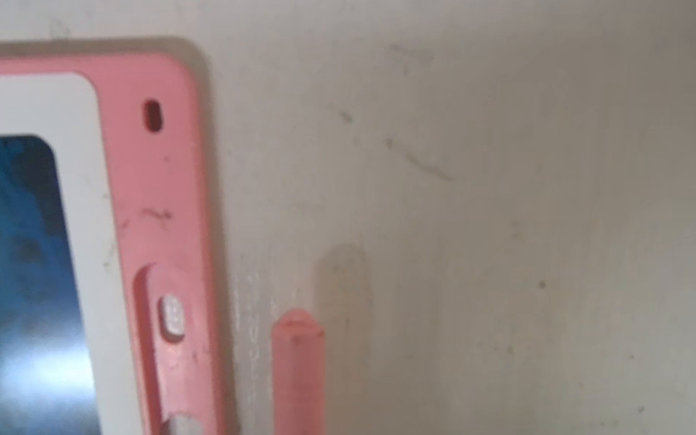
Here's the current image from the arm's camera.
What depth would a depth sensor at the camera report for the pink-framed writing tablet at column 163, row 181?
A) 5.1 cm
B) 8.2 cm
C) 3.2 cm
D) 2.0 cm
B)
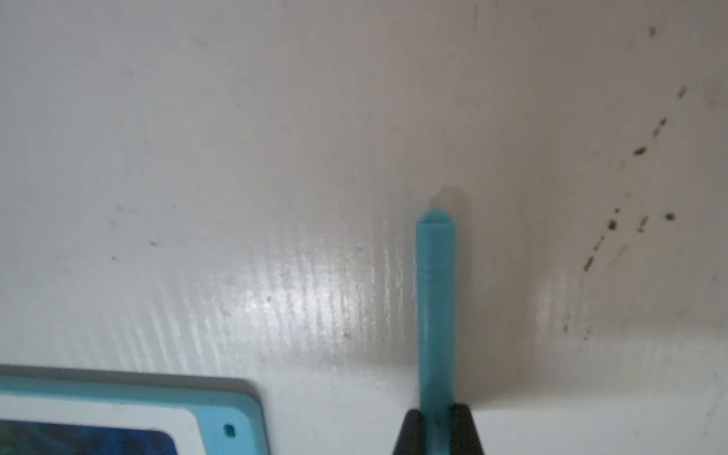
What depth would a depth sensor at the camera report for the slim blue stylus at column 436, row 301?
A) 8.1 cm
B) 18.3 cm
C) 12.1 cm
A)
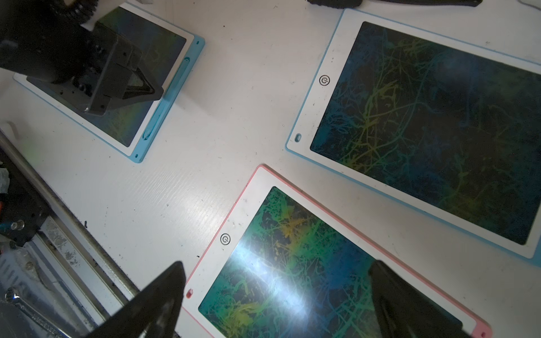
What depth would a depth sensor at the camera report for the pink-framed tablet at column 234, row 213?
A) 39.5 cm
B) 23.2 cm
B)
